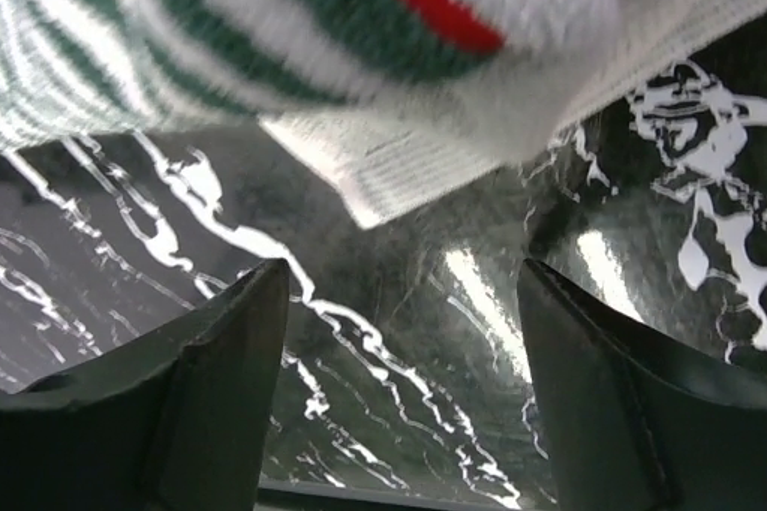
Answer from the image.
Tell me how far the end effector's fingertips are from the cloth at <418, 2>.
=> From the end effector fingertips to the cloth at <418, 2> it is 0.096 m.
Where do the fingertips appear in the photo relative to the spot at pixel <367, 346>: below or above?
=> The fingertips appear above the spot at pixel <367, 346> in the photo.
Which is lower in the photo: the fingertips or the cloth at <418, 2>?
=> In the photo, the fingertips appear lower than the cloth at <418, 2>.
